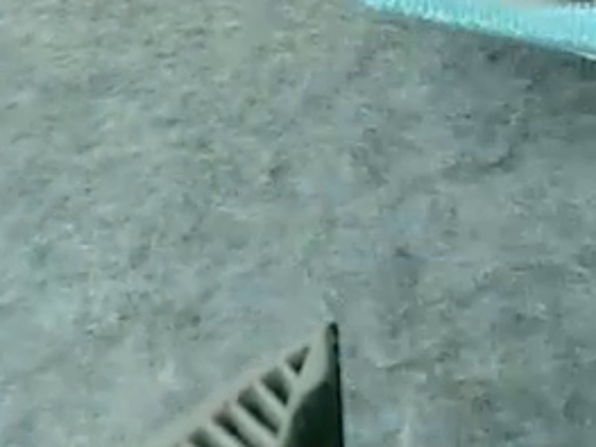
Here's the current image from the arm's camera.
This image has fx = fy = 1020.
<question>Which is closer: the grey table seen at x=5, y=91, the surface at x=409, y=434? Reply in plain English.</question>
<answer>Measured from the camera, the closer of the grey table seen at x=5, y=91 and the surface at x=409, y=434 is the surface at x=409, y=434.</answer>
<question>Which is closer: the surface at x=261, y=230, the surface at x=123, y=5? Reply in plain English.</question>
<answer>Measured from the camera, the closer of the surface at x=261, y=230 and the surface at x=123, y=5 is the surface at x=261, y=230.</answer>
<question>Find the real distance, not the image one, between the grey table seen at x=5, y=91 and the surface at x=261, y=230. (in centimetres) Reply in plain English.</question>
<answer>The surface at x=261, y=230 lies at a distance from the grey table seen at x=5, y=91 of about 10.8 centimetres.</answer>
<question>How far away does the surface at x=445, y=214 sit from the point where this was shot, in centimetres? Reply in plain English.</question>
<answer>The range from the camera to the surface at x=445, y=214 is 28.8 centimetres.</answer>
